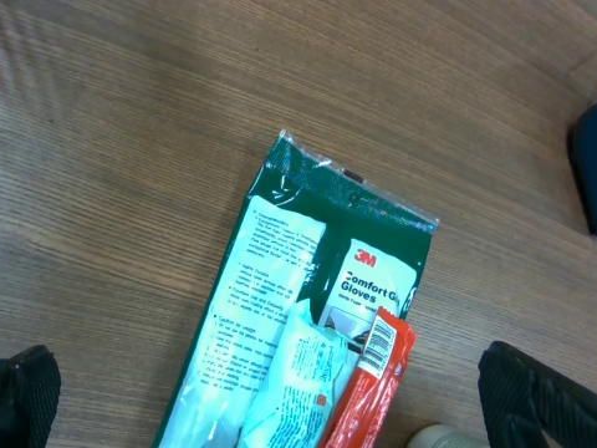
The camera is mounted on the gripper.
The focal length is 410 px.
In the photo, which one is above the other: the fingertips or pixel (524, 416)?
The fingertips.

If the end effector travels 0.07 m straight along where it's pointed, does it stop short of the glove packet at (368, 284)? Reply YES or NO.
YES.

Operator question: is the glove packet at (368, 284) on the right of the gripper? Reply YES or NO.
YES.

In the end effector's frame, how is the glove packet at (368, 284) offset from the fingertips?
Right by 0.065 m, down by 0.080 m, forward by 0.151 m.

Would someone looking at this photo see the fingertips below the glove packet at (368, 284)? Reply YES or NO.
YES.

